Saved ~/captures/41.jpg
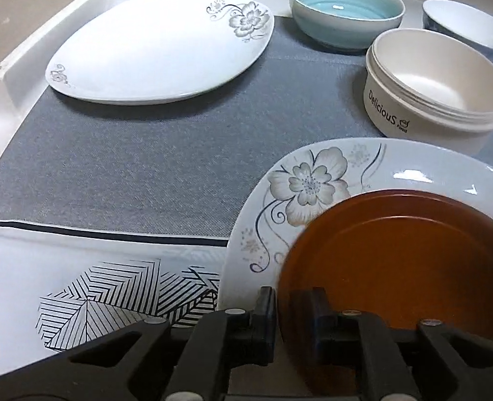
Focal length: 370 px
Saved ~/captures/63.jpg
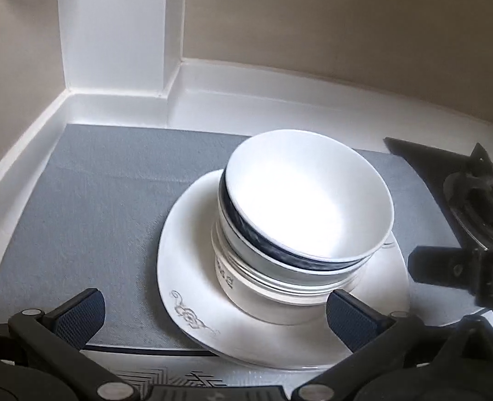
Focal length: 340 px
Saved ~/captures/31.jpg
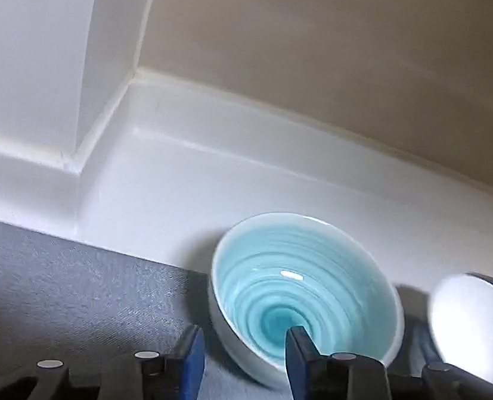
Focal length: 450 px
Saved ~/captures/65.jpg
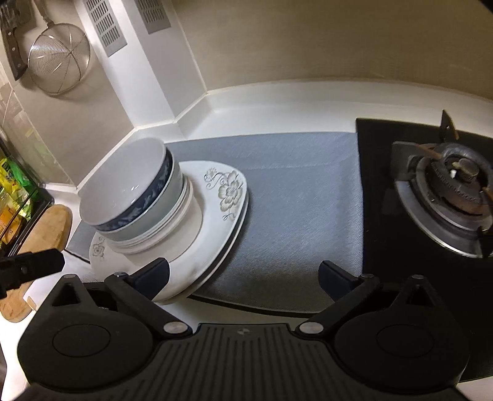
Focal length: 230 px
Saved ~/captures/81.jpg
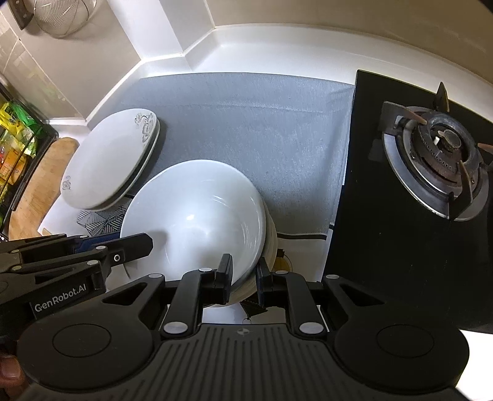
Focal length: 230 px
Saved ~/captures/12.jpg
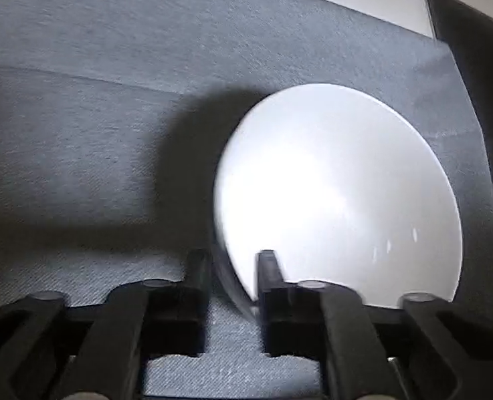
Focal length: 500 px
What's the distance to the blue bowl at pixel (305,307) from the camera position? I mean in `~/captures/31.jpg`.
27.9cm

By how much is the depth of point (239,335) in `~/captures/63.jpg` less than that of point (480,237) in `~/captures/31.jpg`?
22.6cm

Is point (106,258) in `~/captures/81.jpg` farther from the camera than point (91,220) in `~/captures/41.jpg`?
no

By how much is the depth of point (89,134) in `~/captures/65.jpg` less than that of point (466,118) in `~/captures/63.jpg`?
18.4cm

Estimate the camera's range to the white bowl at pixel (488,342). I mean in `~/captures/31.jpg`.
29.0cm

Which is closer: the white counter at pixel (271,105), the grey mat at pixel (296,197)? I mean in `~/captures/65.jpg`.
the grey mat

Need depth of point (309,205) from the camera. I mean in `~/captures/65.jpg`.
27.0cm

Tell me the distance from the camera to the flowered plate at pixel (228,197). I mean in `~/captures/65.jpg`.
27.3cm

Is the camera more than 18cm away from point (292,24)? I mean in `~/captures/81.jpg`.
yes

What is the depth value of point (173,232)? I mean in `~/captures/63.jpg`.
29.3cm

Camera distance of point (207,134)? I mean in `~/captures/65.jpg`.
49.2cm

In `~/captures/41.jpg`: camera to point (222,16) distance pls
36.9cm

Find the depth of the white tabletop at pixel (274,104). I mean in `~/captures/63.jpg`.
58.5cm

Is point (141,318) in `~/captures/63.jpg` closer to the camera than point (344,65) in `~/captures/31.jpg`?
yes

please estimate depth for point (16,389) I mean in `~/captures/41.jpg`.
5.7cm

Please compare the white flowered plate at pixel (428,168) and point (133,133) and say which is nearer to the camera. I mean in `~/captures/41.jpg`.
the white flowered plate at pixel (428,168)

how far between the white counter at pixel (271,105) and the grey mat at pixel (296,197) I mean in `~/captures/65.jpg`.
31.1cm

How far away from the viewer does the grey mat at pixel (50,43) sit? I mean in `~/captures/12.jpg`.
23.5cm

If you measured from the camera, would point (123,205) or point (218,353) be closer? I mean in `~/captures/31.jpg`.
point (218,353)

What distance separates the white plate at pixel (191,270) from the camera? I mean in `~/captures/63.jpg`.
27.1cm

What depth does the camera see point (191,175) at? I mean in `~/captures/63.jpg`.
40.1cm

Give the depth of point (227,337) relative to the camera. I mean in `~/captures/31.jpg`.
22.4cm

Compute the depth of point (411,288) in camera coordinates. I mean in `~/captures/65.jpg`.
6.7cm

